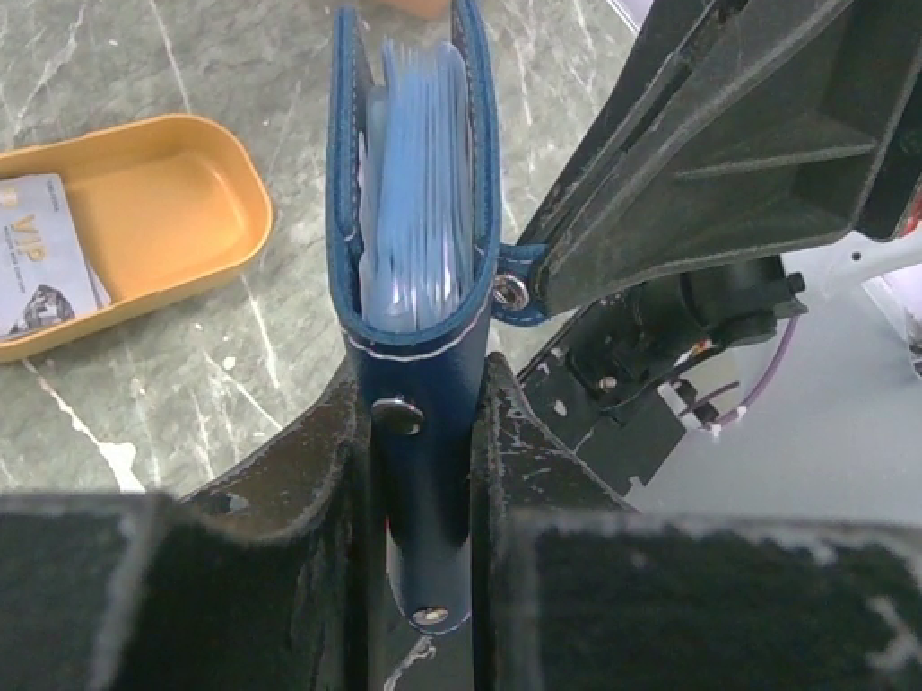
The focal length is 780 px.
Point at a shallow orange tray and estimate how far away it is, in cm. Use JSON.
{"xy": [156, 174], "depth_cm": 48.2}
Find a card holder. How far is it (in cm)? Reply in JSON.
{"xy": [417, 367], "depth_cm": 8.9}
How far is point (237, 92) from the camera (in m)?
0.535
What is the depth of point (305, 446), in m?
0.092
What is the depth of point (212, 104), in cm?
52.4
